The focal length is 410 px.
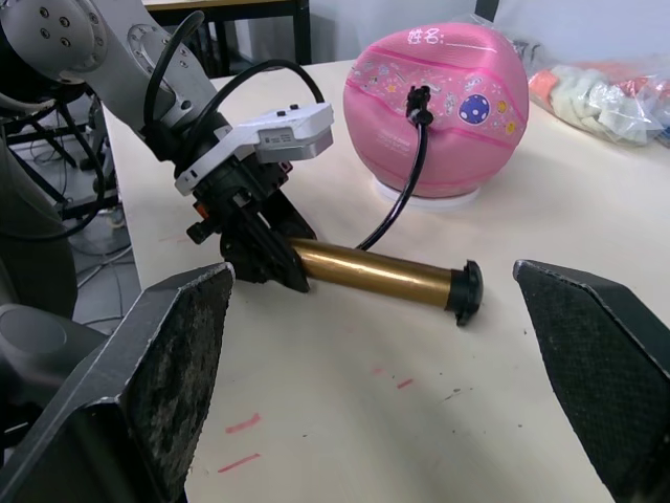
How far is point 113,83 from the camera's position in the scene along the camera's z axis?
250 millimetres

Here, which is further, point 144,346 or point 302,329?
point 302,329

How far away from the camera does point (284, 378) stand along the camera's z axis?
0.253 meters

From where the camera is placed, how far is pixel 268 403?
240 mm

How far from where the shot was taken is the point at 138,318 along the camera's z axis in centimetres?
6.6

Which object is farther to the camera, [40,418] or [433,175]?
[433,175]

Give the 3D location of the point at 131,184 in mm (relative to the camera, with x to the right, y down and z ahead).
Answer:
(-226, -69, 451)

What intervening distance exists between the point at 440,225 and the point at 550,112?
38.2cm

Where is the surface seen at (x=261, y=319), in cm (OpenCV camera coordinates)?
(-5.2, 5.1, 28.9)

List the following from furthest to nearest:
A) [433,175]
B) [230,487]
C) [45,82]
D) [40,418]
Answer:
[433,175] > [45,82] > [230,487] > [40,418]

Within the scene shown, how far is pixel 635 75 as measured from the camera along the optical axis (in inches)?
23.47

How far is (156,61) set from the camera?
254 mm

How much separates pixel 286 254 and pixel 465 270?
0.425ft

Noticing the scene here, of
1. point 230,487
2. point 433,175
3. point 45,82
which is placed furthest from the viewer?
point 433,175

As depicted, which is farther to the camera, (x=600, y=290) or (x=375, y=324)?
(x=375, y=324)

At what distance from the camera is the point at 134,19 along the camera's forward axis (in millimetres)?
246

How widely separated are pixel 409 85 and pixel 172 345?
14.61 inches

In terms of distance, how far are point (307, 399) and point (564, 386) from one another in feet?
0.600

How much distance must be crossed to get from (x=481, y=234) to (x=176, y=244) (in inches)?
10.86

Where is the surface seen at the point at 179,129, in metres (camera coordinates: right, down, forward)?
(-0.102, -0.077, 0.268)

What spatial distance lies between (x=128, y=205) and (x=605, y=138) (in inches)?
23.72

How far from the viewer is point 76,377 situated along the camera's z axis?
5.7 centimetres

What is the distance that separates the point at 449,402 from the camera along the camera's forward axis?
0.788 ft
